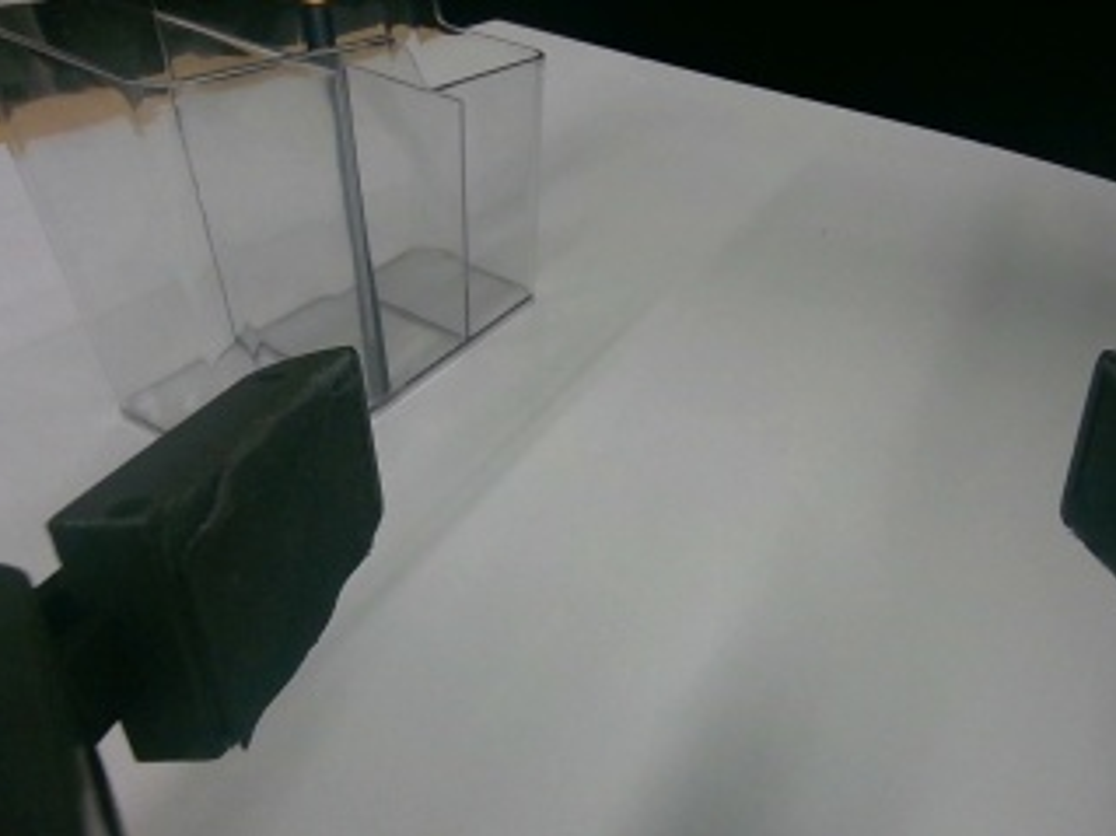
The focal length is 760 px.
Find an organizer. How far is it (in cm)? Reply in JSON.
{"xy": [285, 183], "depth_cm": 16.3}
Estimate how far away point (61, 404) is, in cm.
20.9
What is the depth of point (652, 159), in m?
0.412
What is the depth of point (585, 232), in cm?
33.3
